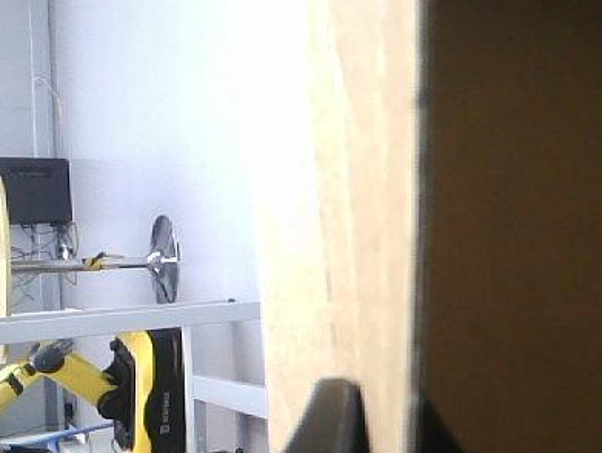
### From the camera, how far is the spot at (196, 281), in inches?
106.1 inches

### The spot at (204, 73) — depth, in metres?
2.607 metres

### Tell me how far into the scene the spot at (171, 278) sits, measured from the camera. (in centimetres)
287.3 centimetres

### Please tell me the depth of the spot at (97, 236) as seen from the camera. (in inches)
141.6 inches

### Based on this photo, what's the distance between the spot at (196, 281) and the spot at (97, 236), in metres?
1.074 metres

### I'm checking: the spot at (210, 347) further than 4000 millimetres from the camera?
No

